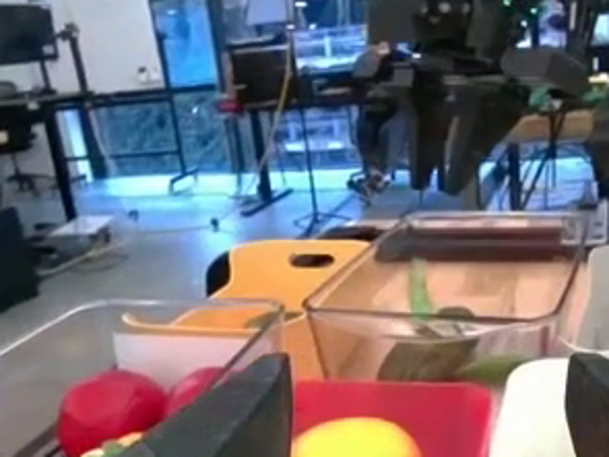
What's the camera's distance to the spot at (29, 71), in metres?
4.44 m or so.
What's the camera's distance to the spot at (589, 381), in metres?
0.09 m or so.
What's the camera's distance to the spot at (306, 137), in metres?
4.55 m or so.
